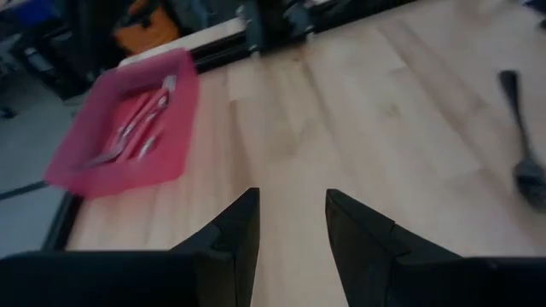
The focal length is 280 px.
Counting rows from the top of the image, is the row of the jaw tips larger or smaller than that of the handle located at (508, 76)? larger
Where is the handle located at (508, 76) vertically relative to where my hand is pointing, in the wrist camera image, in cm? up: 3.2cm
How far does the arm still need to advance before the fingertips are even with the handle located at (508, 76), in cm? ~26.1cm
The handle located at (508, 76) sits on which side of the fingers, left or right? right
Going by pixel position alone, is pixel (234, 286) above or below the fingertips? below
